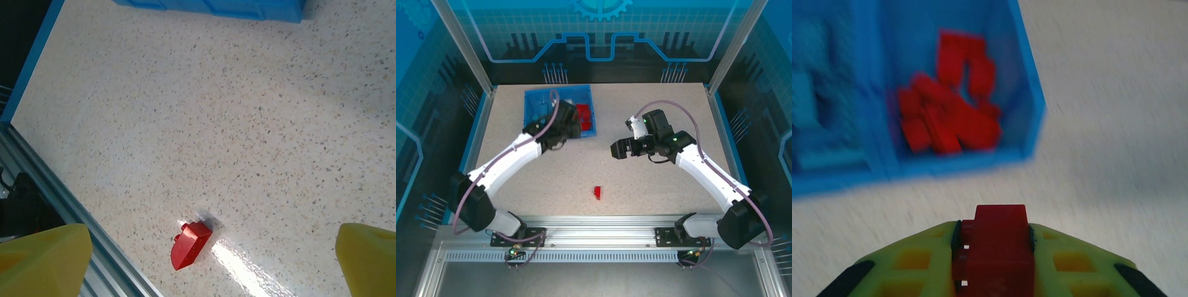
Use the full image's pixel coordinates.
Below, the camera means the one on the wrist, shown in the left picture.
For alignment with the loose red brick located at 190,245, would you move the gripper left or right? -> left
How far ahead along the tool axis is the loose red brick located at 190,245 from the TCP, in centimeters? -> roughly 13.1 centimeters
